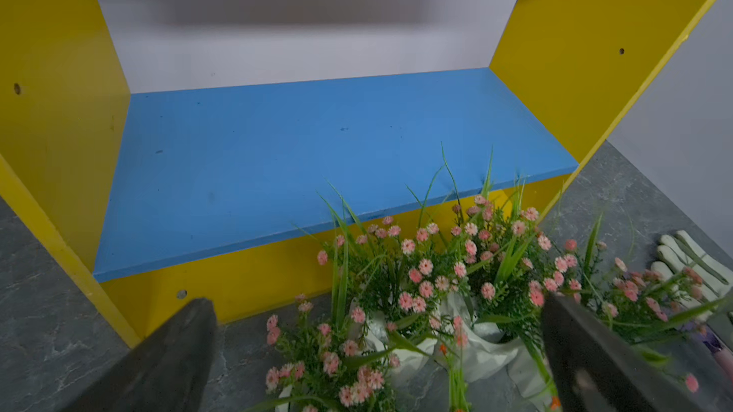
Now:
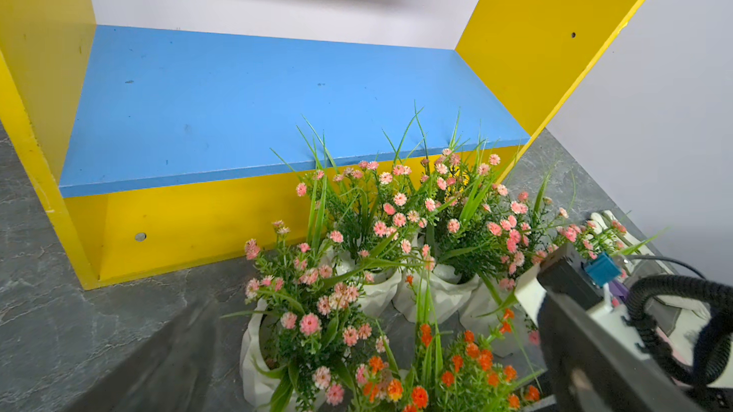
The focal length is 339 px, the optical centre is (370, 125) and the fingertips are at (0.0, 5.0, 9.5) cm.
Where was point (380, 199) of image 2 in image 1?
[405, 265]
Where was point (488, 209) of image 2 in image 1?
[529, 264]
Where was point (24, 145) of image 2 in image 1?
[54, 246]
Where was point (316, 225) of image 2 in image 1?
[340, 294]
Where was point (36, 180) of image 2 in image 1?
[71, 272]
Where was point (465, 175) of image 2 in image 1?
[499, 229]
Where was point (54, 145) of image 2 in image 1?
[83, 240]
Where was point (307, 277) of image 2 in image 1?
[328, 366]
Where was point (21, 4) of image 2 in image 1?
[39, 120]
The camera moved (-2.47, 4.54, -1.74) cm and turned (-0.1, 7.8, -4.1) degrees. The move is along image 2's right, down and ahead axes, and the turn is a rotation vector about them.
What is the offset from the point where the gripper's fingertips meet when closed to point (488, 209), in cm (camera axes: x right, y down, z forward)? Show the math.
In image 1: (529, 264)
Lens distortion: small
With the camera's turn undone = (529, 264) rotated by (0.1, -7.8, 4.1) degrees = (466, 265)
Disparity in y = 265 - 209 = 56 px
Pixels from centre = 265 - 125 = 140 px
Depth = (focal length * move down - pixels from centre * move ahead) / disparity = (339 * 4.54 - 140 * (-1.74)) / 56 = (1539.06 - (-243.6)) / 56 = 1782.66 / 56 = 31.8 cm
Right of the camera: about 11.0 cm
Down from the camera: about 7.3 cm
From the fingertips = (right, down, depth) - fingertips = (11.0, 7.3, 31.8) - (0.0, 5.0, 9.5) = (11.0, 2.3, 22.3) cm
Between the fingers? no
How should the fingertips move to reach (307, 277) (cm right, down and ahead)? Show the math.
In image 1: (328, 366)
Lens distortion: small
With the camera's turn undone = (328, 366) rotated by (0.1, -7.8, 4.1) degrees = (262, 367)
Disparity in y = 367 - 277 = 90 px
Pixels from centre = 367 - 125 = 242 px
Depth = (focal length * move down - pixels from centre * move ahead) / disparity = (339 * 4.54 - 242 * (-1.74)) / 90 = (1539.06 - (-421.08)) / 90 = 1960.14 / 90 = 21.8 cm
Right of the camera: about -4.1 cm
Down from the camera: about 9.2 cm
From the fingertips = (right, down, depth) - fingertips = (-4.1, 9.2, 21.8) - (0.0, 5.0, 9.5) = (-4.1, 4.2, 12.3) cm
Between the fingers? no
